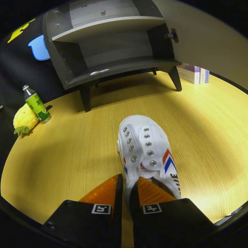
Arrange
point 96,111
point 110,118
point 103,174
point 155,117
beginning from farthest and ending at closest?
point 96,111
point 110,118
point 155,117
point 103,174

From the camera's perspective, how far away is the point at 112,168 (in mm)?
189

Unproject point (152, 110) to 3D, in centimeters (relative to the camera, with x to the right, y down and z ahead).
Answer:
(7.7, -4.1, 29.1)

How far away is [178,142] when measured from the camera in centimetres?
20.1

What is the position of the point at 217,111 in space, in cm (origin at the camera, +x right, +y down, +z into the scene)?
(26.4, -4.6, 23.8)

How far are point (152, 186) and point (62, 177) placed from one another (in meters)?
0.19

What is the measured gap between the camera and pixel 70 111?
1.285ft

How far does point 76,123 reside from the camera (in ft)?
1.06

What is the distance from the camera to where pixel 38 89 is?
51.7cm

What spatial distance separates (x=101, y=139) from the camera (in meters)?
0.25

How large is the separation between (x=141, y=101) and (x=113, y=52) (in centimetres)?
34.8

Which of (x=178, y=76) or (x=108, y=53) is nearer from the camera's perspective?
(x=178, y=76)

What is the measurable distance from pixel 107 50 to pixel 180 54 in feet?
1.17

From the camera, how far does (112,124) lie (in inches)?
11.04

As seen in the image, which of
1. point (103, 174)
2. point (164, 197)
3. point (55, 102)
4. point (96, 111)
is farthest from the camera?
point (55, 102)

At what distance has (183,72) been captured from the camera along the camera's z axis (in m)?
0.40

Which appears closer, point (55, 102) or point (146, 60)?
point (146, 60)

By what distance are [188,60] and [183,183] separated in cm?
31.4

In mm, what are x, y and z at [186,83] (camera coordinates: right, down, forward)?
(256, -199, 391)

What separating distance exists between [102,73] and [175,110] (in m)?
0.22

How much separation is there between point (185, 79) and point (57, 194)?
0.63m

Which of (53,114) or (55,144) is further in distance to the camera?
(53,114)

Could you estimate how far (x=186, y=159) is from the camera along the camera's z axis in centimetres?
17.0
